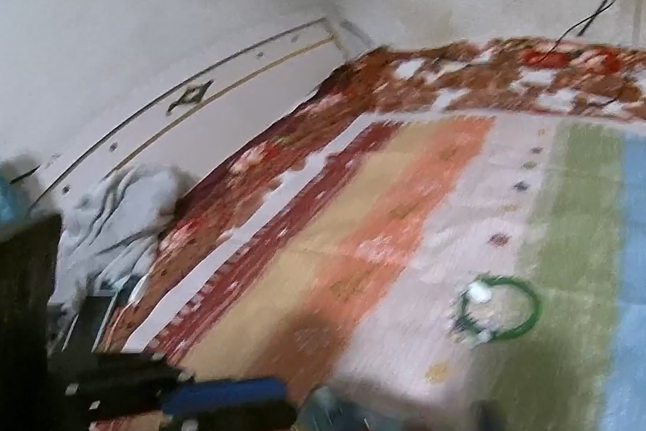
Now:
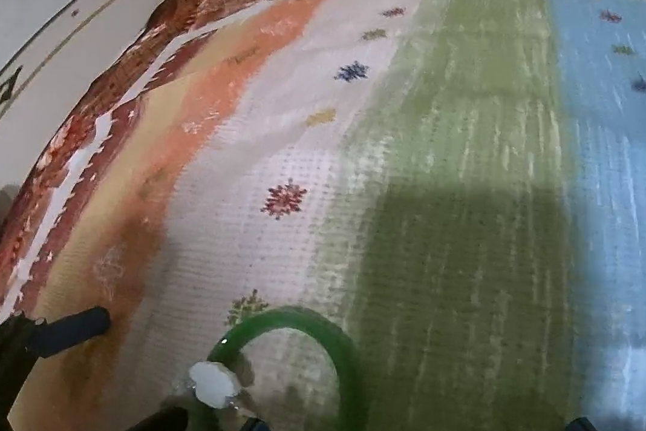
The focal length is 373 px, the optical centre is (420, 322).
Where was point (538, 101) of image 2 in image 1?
[609, 217]
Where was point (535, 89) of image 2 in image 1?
[609, 210]
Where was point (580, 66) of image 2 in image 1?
[633, 199]
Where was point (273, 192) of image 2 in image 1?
[492, 235]
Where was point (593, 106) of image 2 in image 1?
[634, 220]
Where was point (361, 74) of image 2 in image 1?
[526, 188]
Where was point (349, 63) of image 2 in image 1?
[519, 180]
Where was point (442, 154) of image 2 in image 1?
[569, 234]
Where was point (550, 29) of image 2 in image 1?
[620, 176]
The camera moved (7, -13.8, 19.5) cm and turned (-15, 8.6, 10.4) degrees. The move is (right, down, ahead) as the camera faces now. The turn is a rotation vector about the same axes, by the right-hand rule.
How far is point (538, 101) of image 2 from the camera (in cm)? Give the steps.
Match in image 1: (609, 217)
Lens distortion: too large to triangulate
Depth ≈ 16.6 cm
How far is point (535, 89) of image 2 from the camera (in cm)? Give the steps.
Match in image 1: (609, 210)
Lens distortion: too large to triangulate
Depth ≈ 17.1 cm
